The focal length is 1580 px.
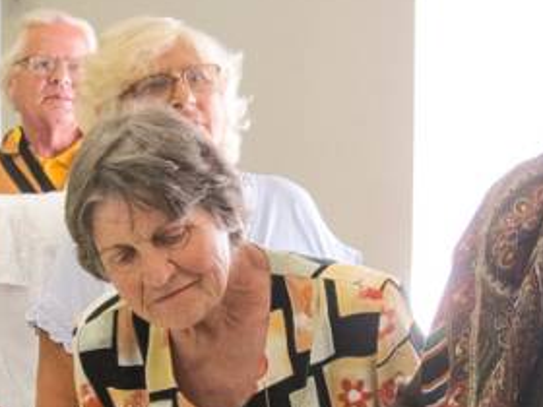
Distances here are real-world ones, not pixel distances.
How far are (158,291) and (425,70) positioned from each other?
6.25ft

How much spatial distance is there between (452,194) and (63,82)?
44.0 inches

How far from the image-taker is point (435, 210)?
3.77 metres

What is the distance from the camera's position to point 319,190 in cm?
416

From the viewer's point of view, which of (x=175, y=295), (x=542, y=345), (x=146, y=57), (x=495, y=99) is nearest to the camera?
(x=542, y=345)

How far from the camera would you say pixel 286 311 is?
206 centimetres

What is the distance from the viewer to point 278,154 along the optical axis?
439cm

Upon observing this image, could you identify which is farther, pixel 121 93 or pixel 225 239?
pixel 121 93

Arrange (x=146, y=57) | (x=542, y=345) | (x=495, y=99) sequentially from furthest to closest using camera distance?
(x=495, y=99), (x=146, y=57), (x=542, y=345)

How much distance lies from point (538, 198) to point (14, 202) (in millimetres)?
1509

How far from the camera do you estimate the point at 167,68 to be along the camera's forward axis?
2.72m

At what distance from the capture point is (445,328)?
1.77 meters

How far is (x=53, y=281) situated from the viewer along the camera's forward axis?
2575mm

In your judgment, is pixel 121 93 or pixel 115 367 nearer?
pixel 115 367

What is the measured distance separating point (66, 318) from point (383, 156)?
153 centimetres

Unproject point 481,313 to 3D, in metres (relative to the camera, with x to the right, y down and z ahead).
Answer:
(0.23, 0.12, 1.71)

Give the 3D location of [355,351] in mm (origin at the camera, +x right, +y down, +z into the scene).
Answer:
(110, 193, 2044)

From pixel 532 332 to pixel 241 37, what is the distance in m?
3.03

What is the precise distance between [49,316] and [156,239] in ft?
2.07

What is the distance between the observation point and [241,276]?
6.85ft

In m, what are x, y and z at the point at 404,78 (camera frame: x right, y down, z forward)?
(0.32, -0.30, 3.76)

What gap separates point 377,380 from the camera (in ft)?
6.70

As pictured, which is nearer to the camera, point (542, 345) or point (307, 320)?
point (542, 345)
